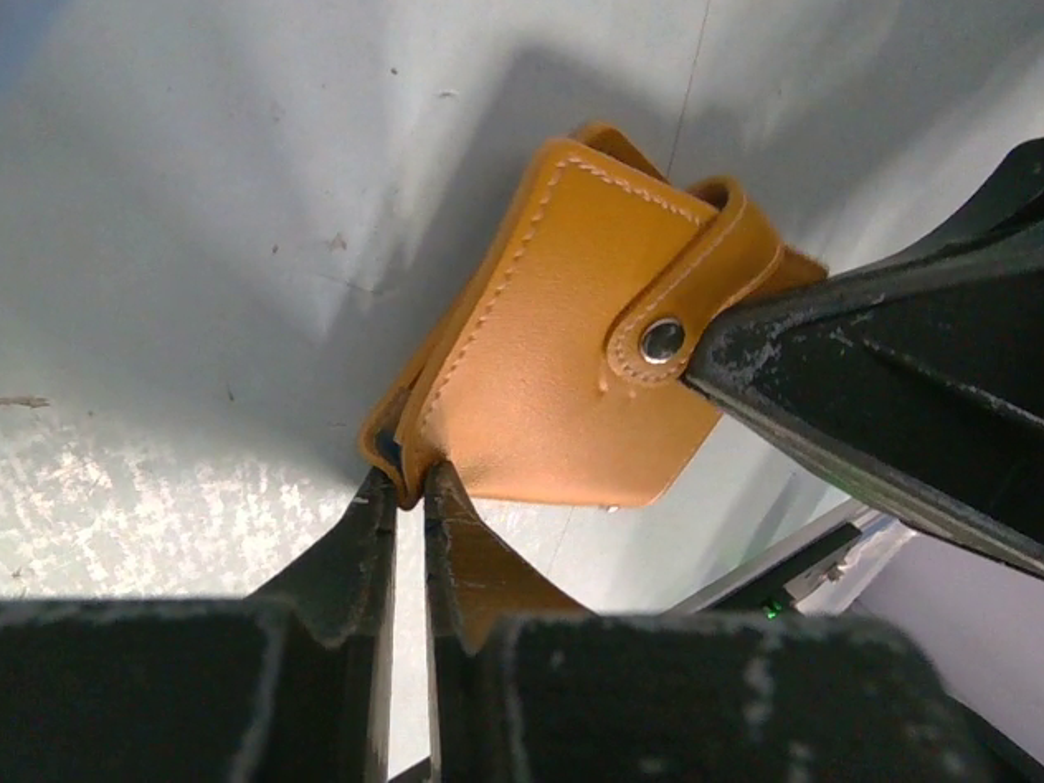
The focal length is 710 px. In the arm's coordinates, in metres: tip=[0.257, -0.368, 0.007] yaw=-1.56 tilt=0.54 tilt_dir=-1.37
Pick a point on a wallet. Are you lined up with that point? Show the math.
Wallet: at (572, 346)
Where the gripper would land: (401, 466)
Error right in the image: about 0.030 m
Error up in the image: about 0.030 m
Image right, in the arm's axes = (cos(yaw), sin(yaw)) = (cos(-1.56), sin(-1.56)) = (0.011, -1.000)
Image up, in the arm's axes = (-sin(yaw), cos(yaw)) = (1.000, 0.011)
Move = error right * image right + error up * image up = 0.030 * (0.011, -1.000) + 0.030 * (1.000, 0.011) = (0.030, -0.030) m
New position = tip + move = (0.257, -0.368) + (0.030, -0.030) = (0.287, -0.398) m
Distance to move = sqrt(0.030^2 + (-0.030)^2) = 0.042 m
Lined up (within 0.02 m)? 0.042 >= 0.02, so no
